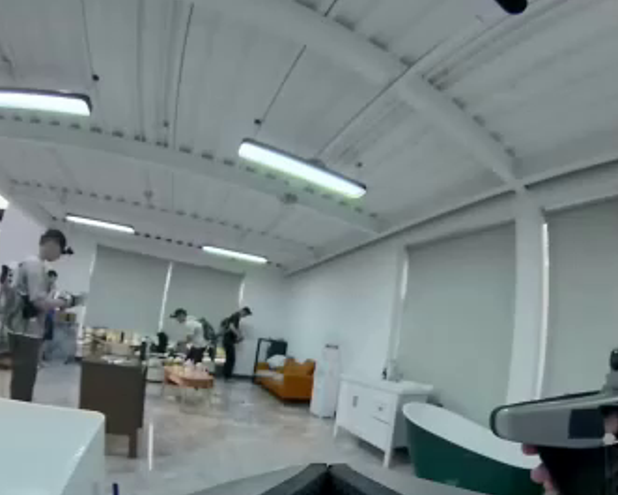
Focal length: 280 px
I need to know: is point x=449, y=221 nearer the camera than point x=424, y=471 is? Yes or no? No.
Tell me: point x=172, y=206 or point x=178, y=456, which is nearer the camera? point x=178, y=456
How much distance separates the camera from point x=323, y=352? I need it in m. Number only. 4.00
